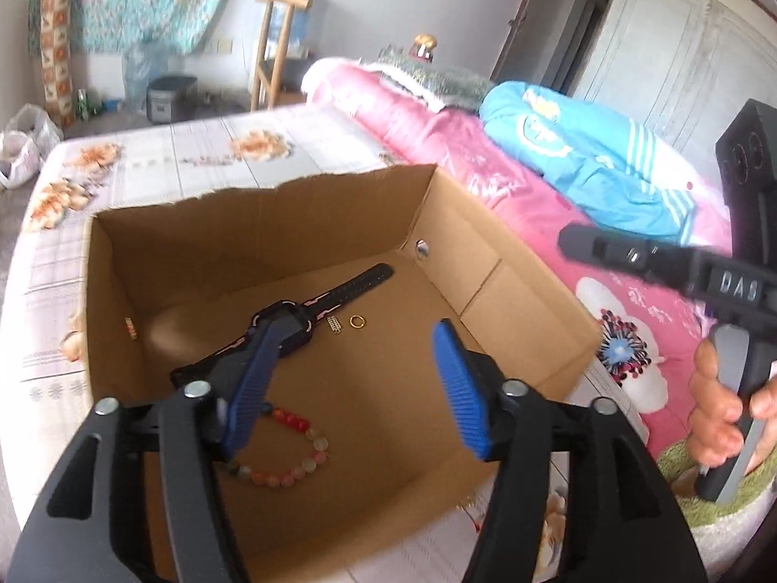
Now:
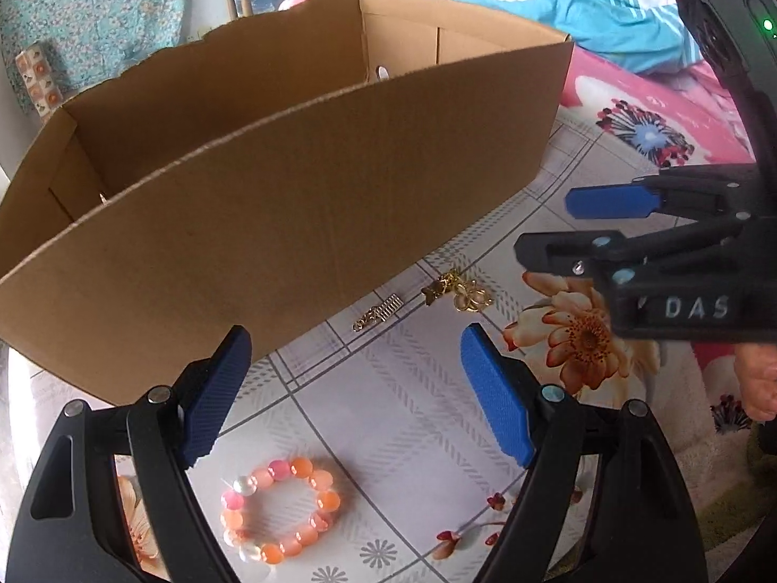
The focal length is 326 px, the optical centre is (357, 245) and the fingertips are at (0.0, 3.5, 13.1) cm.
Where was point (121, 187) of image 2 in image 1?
[148, 313]
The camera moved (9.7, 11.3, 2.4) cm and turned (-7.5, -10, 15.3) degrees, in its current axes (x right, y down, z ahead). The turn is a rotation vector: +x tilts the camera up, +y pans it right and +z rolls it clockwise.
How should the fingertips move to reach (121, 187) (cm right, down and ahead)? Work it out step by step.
In image 1: (148, 313)
Lens distortion: too large to triangulate
Estimated depth ≈ 24.2 cm
Right of the camera ≈ -21.9 cm
Down from the camera ≈ -5.4 cm
From the fingertips = (right, down, depth) - fingertips = (-21.9, -5.4, 24.2) - (0.0, 3.5, 13.1) = (-21.9, -8.9, 11.1) cm
Between the fingers? no
